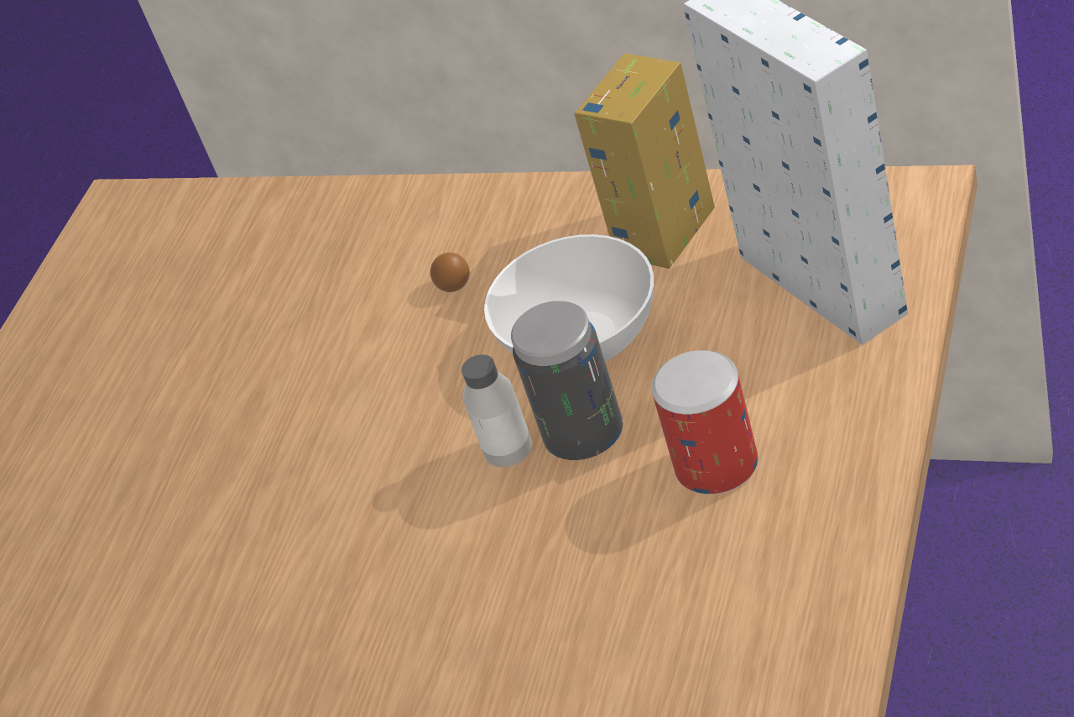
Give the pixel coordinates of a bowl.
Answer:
(581, 280)

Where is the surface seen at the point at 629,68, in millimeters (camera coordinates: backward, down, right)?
(-1863, -275, 88)

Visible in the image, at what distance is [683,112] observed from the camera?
1.876m

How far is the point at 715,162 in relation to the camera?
91.49 inches

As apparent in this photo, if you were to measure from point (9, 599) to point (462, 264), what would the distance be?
0.539 meters

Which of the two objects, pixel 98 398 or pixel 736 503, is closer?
pixel 736 503

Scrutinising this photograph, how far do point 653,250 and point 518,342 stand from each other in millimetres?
272

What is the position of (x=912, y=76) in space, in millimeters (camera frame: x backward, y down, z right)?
(-2159, -309, 413)

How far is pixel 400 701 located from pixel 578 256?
0.501 meters

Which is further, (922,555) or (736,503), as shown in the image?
(922,555)

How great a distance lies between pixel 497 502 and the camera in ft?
5.757

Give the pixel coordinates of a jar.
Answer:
[566, 380]

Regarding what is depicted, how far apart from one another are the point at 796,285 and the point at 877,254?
0.118 m

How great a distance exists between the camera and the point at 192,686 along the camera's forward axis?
1.687 metres

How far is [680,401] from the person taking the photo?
1.633 m

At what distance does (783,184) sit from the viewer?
1738 millimetres

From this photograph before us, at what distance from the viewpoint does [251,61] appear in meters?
2.404

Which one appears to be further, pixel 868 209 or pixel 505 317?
pixel 505 317

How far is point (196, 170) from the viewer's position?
3490 mm
